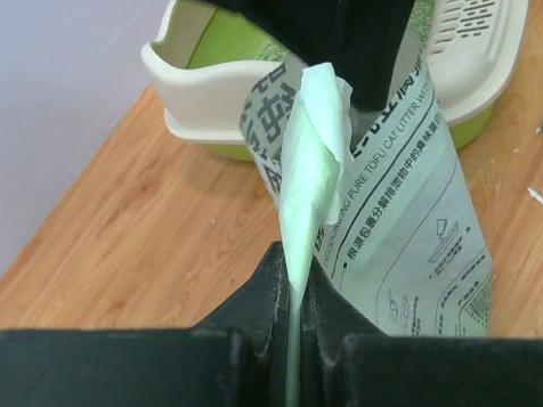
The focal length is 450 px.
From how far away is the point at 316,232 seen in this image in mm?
116

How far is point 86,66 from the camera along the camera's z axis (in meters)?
0.650

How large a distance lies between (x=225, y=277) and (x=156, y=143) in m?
0.263

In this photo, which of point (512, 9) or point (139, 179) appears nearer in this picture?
point (512, 9)

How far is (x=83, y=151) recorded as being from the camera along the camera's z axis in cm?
68.4

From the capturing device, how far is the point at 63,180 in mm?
676

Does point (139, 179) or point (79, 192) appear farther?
point (79, 192)

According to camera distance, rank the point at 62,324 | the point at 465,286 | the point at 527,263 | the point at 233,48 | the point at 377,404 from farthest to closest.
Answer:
the point at 233,48, the point at 62,324, the point at 527,263, the point at 465,286, the point at 377,404

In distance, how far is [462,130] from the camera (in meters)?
0.358

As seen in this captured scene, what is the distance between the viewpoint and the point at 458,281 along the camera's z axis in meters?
0.239

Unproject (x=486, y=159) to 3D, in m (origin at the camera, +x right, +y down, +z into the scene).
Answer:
(0.191, -0.039, 0.383)

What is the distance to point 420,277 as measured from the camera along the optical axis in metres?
0.219

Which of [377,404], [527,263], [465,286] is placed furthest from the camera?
[527,263]

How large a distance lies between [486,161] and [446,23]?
0.405ft

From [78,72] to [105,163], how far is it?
13.3 cm

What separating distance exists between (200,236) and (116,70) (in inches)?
13.14

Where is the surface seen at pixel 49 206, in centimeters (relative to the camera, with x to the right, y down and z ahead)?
(-32.6, 0.5, 67.3)

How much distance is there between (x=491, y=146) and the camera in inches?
15.21

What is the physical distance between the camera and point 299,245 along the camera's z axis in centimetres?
11.3

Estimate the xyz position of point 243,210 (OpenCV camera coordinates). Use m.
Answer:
(-0.030, 0.008, 0.493)

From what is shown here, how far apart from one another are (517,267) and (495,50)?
0.166 m

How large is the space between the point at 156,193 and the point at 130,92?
0.218 m

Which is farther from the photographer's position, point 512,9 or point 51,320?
point 51,320
